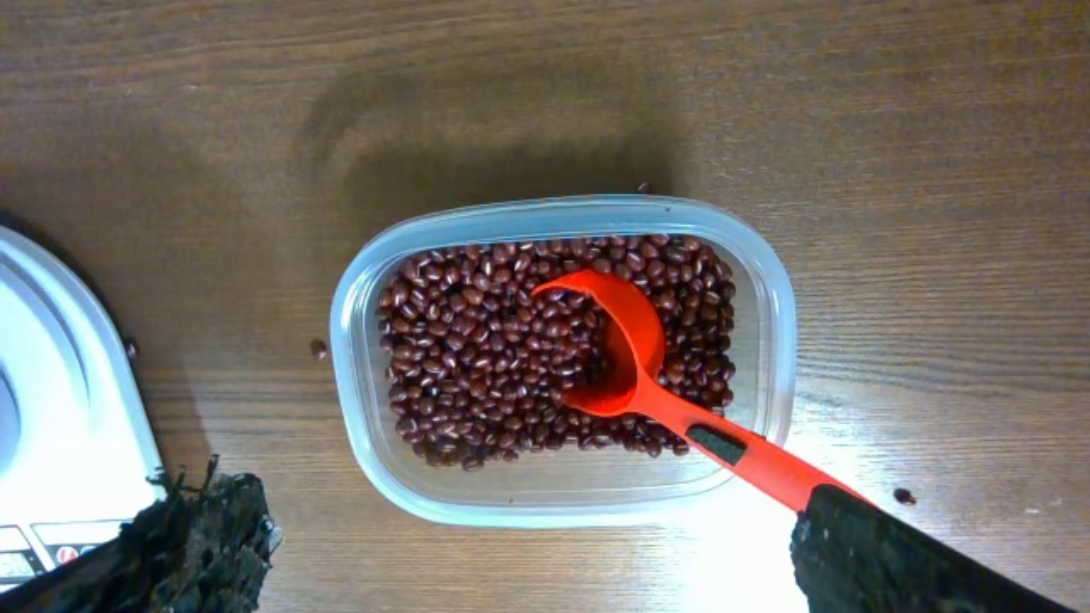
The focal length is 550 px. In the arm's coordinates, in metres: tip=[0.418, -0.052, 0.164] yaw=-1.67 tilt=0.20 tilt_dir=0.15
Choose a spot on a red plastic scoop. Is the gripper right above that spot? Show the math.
Red plastic scoop: at (631, 392)
Spot straight below the gripper: (558, 320)
Error right in the picture ≈ 0.029 m
Error up in the picture ≈ -0.024 m
Picture right, in the arm's axes = (cos(yaw), sin(yaw)) = (cos(-1.67), sin(-1.67)) = (-0.099, -0.995)
Picture up, in the arm's axes = (-sin(yaw), cos(yaw)) = (0.995, -0.099)
Move = error right * picture right + error up * picture up = 0.029 * (-0.099, -0.995) + (-0.024) * (0.995, -0.099) = (-0.027, -0.026) m
Target = tip + move = (0.418, -0.052) + (-0.027, -0.026) = (0.391, -0.078) m
Length of the move = sqrt((-0.027)^2 + (-0.026)^2) = 0.037 m
Lined up (within 0.02 m)? 0.037 >= 0.02, so no
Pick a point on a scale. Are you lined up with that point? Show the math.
Scale: at (80, 462)
Spot straight below the gripper: (558, 320)
Error right in the picture ≈ -0.241 m
Error up in the picture ≈ -0.086 m
Picture right, in the arm's axes = (cos(yaw), sin(yaw)) = (cos(-1.67), sin(-1.67)) = (-0.099, -0.995)
Picture up, in the arm's axes = (-sin(yaw), cos(yaw)) = (0.995, -0.099)
Move = error right * picture right + error up * picture up = -0.241 * (-0.099, -0.995) + (-0.086) * (0.995, -0.099) = (-0.062, 0.248) m
Target = tip + move = (0.418, -0.052) + (-0.062, 0.248) = (0.356, 0.196) m
Length of the move = sqrt((-0.062)^2 + 0.248^2) = 0.256 m
Lined up (within 0.02 m)? 0.256 >= 0.02, so no
